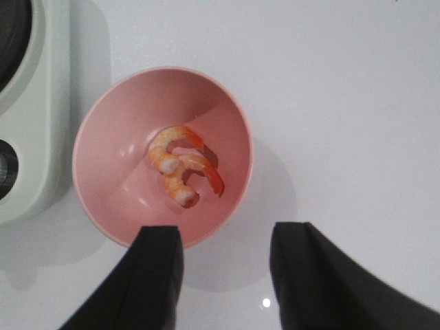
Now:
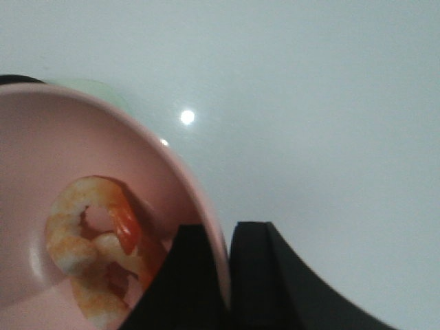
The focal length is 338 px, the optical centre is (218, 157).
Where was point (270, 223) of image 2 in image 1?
on the gripper
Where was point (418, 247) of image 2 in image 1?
[310, 34]
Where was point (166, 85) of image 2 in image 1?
out of view
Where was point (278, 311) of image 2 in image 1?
on the gripper
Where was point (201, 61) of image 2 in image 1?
out of view
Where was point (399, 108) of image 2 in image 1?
out of view
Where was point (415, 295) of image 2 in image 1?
[311, 69]
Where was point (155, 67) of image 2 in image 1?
out of view
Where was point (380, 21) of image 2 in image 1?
out of view
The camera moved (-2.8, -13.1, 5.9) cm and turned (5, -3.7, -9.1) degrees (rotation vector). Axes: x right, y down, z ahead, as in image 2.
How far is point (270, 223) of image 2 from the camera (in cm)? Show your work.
Match in image 1: it moves with the camera, so can't triangulate
Estimated depth ≈ 11.0 cm
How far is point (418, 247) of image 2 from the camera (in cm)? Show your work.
Match in image 1: (310, 34)
Lens distortion: small
Without the rotation = (310, 34) rotated by (-5, 3.7, 9.1) degrees = (347, 82)
Shift in y = 82 - 247 = -165 px
Pixels from centre = 82 - 157 = -75 px
Depth = (focal length * move down - pixels from centre * move ahead) / shift = (338 * (-13.1) - (-75) * 5.9) / (-165) = (-4427.8 - (-442.5)) / (-165) = -3985.3 / (-165) = 24.2 cm
